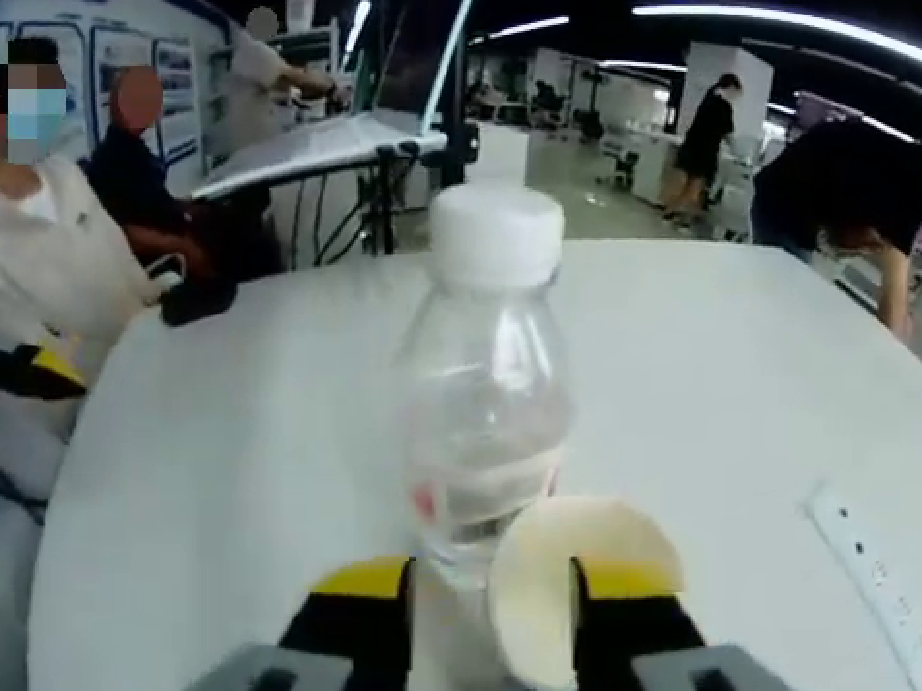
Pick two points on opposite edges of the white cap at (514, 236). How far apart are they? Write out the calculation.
Real span ≈ 3.1 cm
Endpoints: (430, 236), (562, 236)
Apparent span = 562 - 430 = 132 px
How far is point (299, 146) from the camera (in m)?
0.397
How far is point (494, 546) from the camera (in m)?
0.146
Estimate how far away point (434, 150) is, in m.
0.366
